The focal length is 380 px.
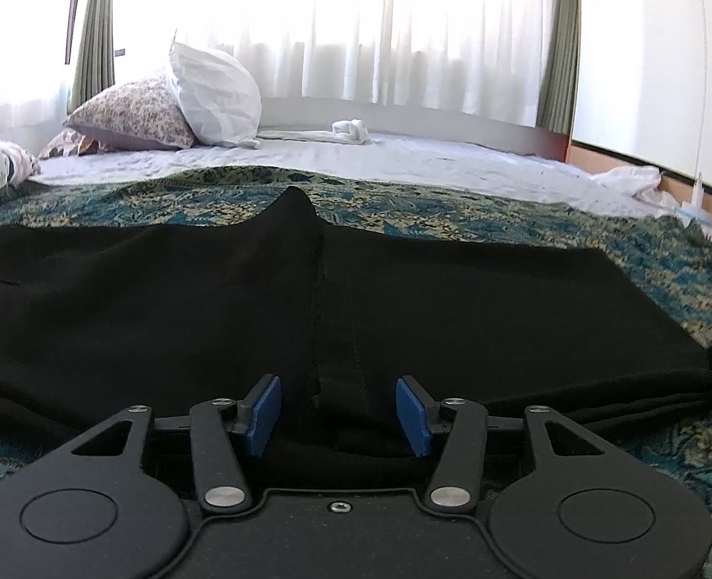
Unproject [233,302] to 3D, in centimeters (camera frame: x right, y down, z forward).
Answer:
(-7.5, 0.8, 22.8)

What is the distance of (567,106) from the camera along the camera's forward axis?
152.2cm

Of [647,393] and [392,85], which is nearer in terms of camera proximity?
[647,393]

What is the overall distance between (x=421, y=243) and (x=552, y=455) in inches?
10.56

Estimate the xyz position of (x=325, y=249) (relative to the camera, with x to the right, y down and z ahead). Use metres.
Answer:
(-0.023, -0.031, 0.296)

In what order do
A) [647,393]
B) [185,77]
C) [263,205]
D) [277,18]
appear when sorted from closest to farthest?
[647,393], [263,205], [185,77], [277,18]

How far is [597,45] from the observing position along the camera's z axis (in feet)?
3.954

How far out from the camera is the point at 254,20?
4.464ft

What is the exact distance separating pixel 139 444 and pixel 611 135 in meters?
1.767

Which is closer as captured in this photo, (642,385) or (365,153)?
(642,385)

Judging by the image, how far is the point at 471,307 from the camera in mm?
246

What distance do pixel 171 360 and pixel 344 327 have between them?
0.092 m

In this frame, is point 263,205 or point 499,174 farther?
point 499,174

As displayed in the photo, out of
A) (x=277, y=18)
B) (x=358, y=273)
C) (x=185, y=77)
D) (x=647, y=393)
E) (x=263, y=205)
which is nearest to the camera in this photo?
(x=647, y=393)

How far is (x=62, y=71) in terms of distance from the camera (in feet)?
3.749

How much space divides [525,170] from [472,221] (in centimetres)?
75.7

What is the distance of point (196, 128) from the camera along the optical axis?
97.0cm

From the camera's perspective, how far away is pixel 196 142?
1014mm

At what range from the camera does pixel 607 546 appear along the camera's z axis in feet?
0.134

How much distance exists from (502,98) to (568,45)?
1.601ft

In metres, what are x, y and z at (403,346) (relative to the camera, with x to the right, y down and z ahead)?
(0.025, 0.030, 0.197)

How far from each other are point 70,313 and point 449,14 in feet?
6.169

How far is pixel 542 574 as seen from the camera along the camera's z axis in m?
0.039
